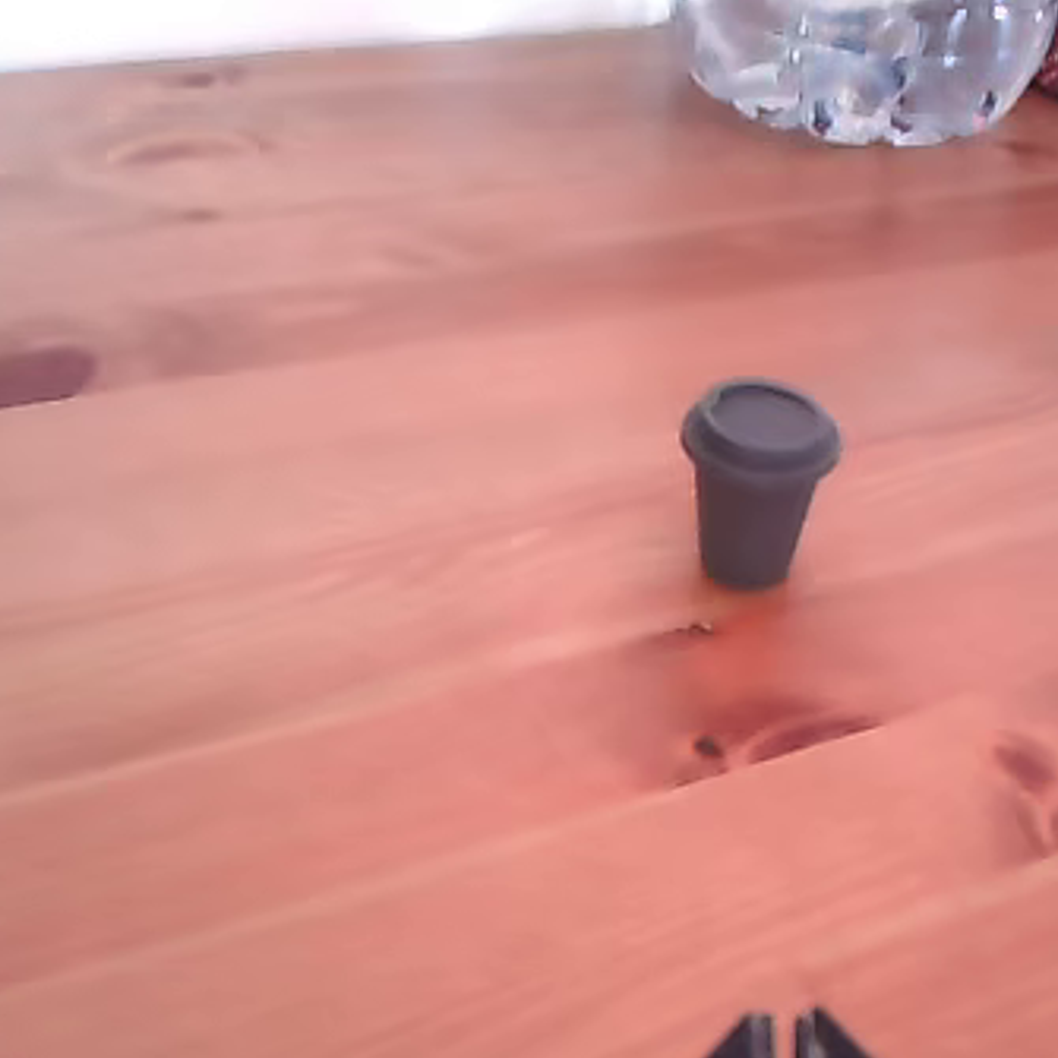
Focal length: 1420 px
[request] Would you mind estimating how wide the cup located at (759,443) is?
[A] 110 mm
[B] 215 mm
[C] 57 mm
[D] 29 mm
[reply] [D] 29 mm
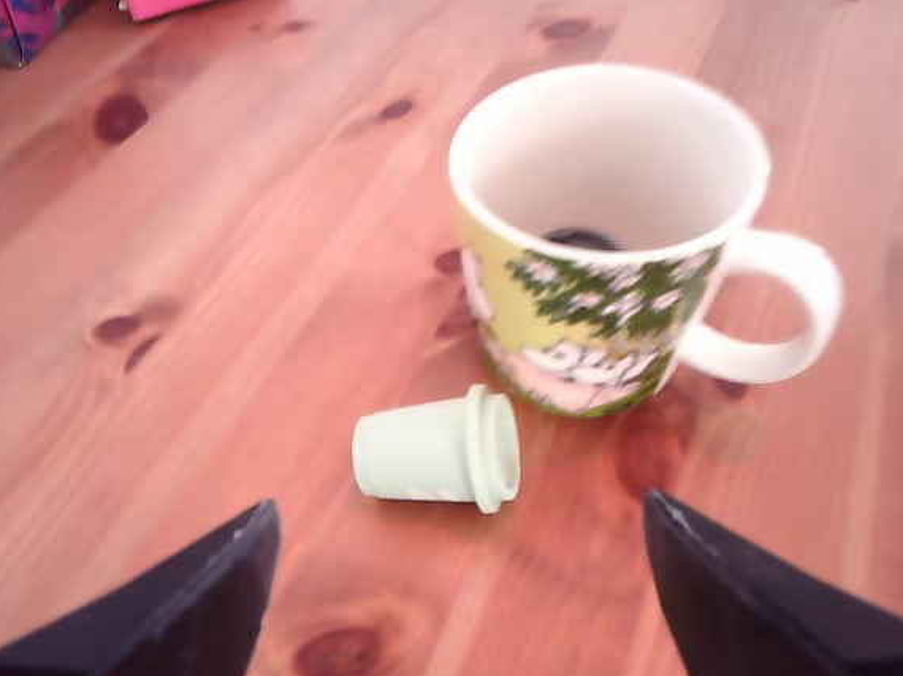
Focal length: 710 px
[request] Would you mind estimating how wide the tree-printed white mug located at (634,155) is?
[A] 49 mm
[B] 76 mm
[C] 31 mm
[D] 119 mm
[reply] [B] 76 mm
